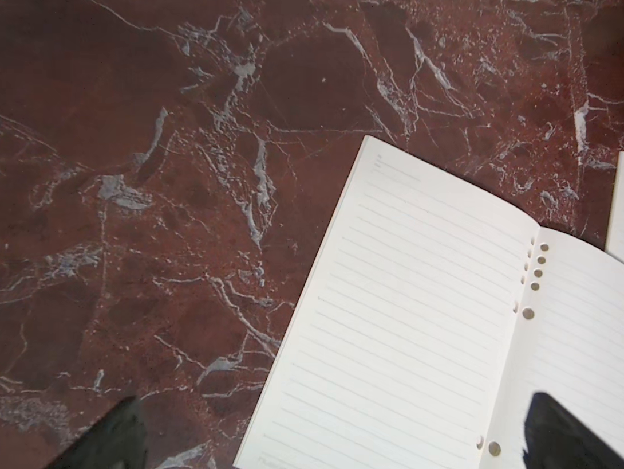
Is the notebook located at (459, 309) in the direction the gripper goes when it moves right in the camera image?
Yes.
Counting pixel rows from the top of the image, which of the notebook or the page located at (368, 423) has the lower row index?
The notebook.
